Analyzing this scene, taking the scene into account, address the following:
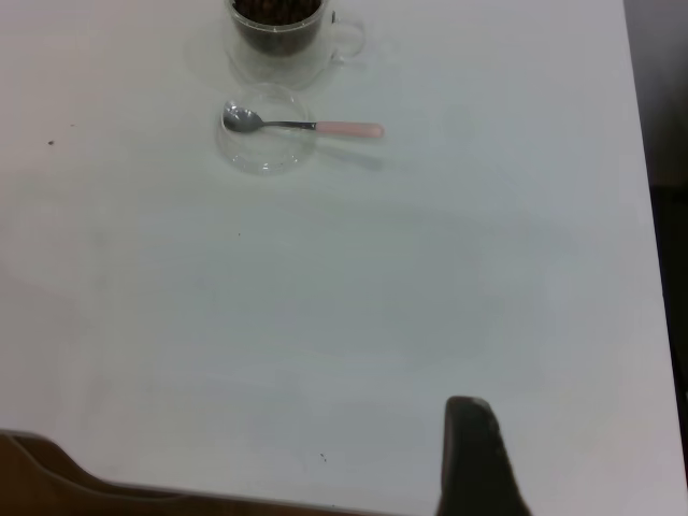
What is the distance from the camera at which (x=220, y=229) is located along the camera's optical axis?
53.4 centimetres

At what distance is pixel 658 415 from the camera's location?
18.90 inches

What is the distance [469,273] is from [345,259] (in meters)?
0.10

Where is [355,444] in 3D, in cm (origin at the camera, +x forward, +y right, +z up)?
(46.2, 1.2, -12.7)

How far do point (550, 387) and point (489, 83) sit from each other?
0.29 meters

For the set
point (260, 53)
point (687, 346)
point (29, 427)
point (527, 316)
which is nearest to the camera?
point (29, 427)

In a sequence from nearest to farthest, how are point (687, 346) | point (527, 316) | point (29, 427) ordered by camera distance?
point (29, 427) < point (527, 316) < point (687, 346)

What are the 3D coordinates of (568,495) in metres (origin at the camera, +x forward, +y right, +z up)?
(0.453, 0.157, -0.159)

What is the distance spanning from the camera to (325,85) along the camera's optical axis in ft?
1.99

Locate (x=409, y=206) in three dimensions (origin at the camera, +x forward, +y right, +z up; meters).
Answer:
(0.552, 0.060, 0.048)

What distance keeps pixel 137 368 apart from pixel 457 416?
0.41 m

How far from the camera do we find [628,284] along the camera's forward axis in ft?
1.73

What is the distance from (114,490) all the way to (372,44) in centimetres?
44.8

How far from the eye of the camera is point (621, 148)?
587 mm

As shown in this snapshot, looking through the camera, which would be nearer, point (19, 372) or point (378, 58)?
point (19, 372)

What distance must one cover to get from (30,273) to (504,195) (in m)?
0.39

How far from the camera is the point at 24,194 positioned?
1.775ft

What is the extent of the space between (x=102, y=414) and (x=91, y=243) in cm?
13.9

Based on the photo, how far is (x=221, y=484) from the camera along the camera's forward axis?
1.465 feet

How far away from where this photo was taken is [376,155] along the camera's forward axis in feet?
1.88

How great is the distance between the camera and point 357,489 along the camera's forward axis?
44.8cm

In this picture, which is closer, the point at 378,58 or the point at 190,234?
the point at 190,234

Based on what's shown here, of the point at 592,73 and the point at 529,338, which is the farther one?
the point at 592,73
